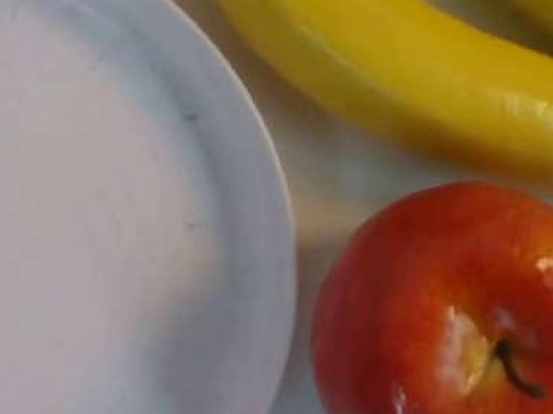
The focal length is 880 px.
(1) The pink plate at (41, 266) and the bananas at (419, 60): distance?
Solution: 0.119 m
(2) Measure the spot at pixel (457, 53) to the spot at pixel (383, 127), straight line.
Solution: 0.028 m
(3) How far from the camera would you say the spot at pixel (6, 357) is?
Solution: 0.254 m
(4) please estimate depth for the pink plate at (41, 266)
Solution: 0.255 m
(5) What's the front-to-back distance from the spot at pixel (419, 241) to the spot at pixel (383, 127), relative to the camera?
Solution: 0.039 m
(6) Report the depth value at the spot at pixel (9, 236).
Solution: 0.254 m
